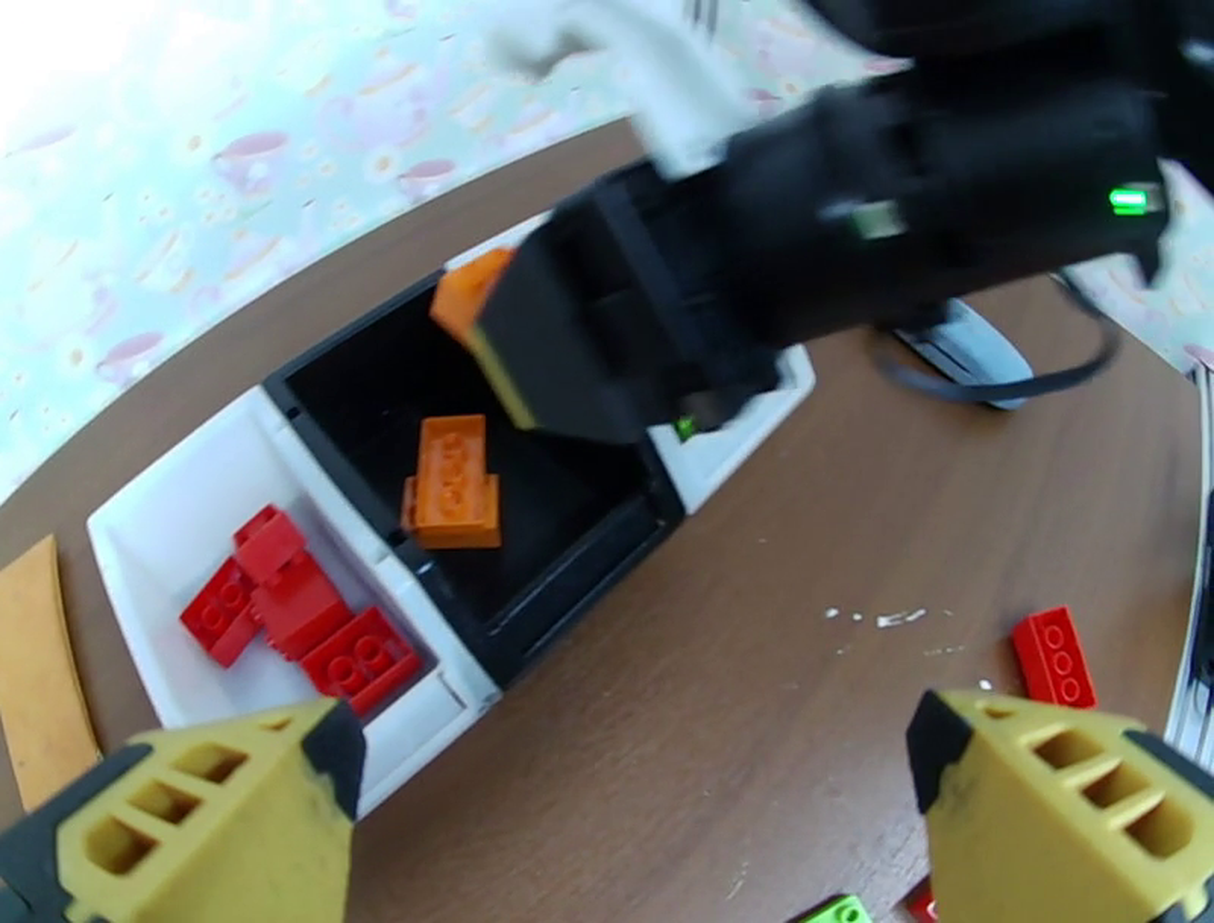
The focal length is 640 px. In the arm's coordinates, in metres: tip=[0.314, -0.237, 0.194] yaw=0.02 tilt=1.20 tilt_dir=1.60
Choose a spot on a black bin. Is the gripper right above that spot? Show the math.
Black bin: pixel (559, 492)
Spot straight below the gripper: (630, 844)
Error right in the image ≈ -0.036 m
Error up in the image ≈ 0.181 m
Image right, in the arm's axes = (cos(yaw), sin(yaw)) = (cos(0.02), sin(0.02)) = (1.000, 0.020)
Image up, in the arm's axes = (-sin(yaw), cos(yaw)) = (-0.020, 1.000)
Move = error right × image right + error up × image up = -0.036 × (1.000, 0.020) + 0.181 × (-0.020, 1.000) = (-0.040, 0.180) m
New position = tip + move = (0.314, -0.237) + (-0.040, 0.180) = (0.274, -0.057) m
Length of the move = √((-0.040)² + 0.180²) = 0.184 m
Lined up (within 0.02 m)? 0.184 ≥ 0.02, so no
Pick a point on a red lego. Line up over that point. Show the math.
Red lego: pixel (1052, 661)
Spot straight below the gripper: (630, 844)
Error right in the image ≈ 0.225 m
Error up in the image ≈ 0.062 m
Image right, in the arm's axes = (cos(yaw), sin(yaw)) = (cos(0.02), sin(0.02)) = (1.000, 0.020)
Image up, in the arm's axes = (-sin(yaw), cos(yaw)) = (-0.020, 1.000)
Move = error right × image right + error up × image up = 0.225 × (1.000, 0.020) + 0.062 × (-0.020, 1.000) = (0.224, 0.067) m
New position = tip + move = (0.314, -0.237) + (0.224, 0.067) = (0.538, -0.170) m
Length of the move = √(0.224² + 0.067²) = 0.234 m
Lined up before moving (within 0.02 m)? 0.234 ≥ 0.02, so no
